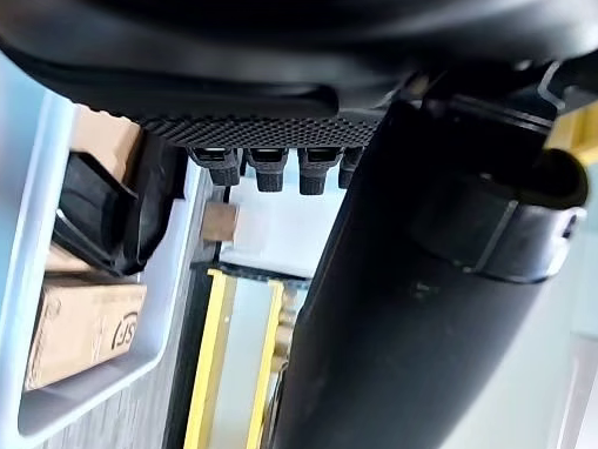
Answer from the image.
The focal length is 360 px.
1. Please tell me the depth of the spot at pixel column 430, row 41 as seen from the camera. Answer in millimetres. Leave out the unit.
45
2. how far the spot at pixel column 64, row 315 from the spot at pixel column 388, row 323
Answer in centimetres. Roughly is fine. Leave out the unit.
60
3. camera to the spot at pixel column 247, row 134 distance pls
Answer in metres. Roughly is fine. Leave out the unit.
0.09
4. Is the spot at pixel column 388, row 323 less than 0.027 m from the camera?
no
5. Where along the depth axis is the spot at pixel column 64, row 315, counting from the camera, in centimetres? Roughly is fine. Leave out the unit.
53
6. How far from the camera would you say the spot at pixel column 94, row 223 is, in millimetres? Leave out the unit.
575
